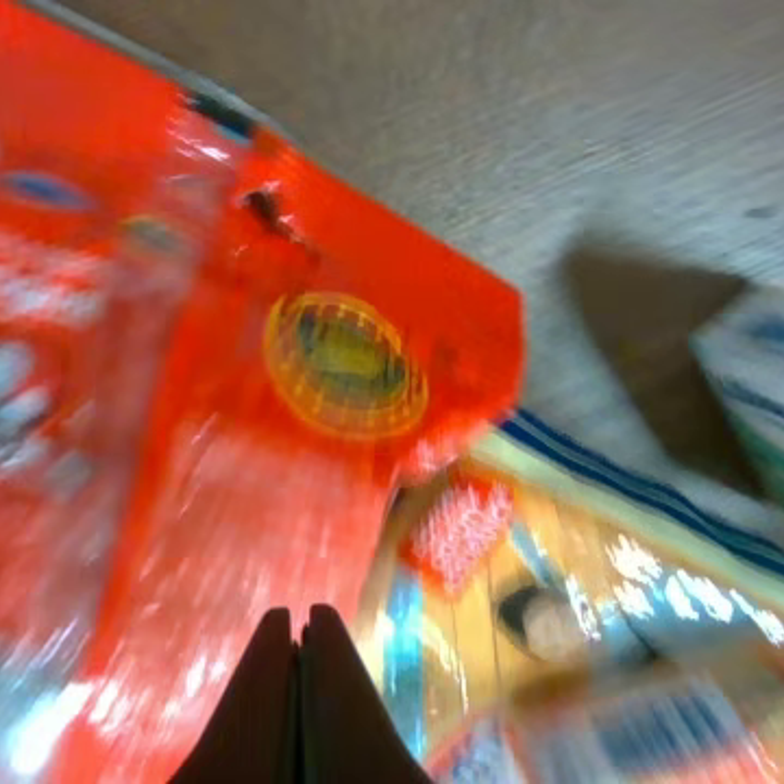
1. If the orange pack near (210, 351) were nudged away from the picture's centre line, which way would it travel, left or right?
(A) right
(B) left
(B) left
2. Of the two upright gridlines in a rule-of-thirds overlay, which one, left or right, is more distant from the orange pack?
(A) right
(B) left
(A) right
